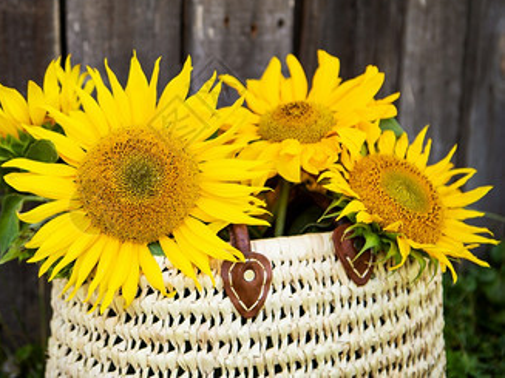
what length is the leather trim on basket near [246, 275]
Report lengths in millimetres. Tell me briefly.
My estimate is 74 millimeters.
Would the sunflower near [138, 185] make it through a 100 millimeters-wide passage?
no
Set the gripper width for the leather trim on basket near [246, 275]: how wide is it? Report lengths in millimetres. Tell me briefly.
That'd be about 39 millimeters.
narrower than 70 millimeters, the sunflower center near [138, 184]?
no
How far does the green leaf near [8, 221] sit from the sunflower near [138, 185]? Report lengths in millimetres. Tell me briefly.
approx 126 millimeters
